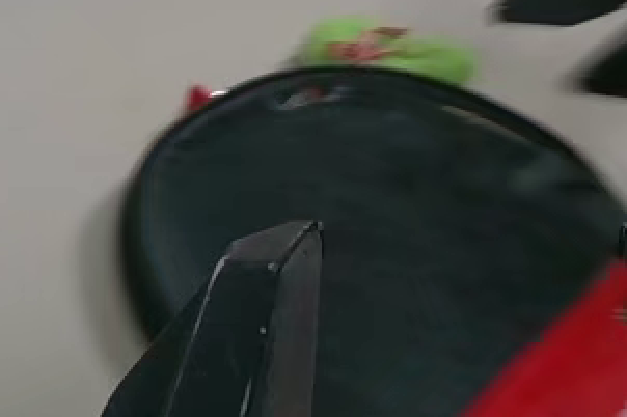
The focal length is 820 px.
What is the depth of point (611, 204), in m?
0.320
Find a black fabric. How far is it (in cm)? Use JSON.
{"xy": [470, 227], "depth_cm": 29.6}
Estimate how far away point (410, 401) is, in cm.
23.0
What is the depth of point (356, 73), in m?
0.361
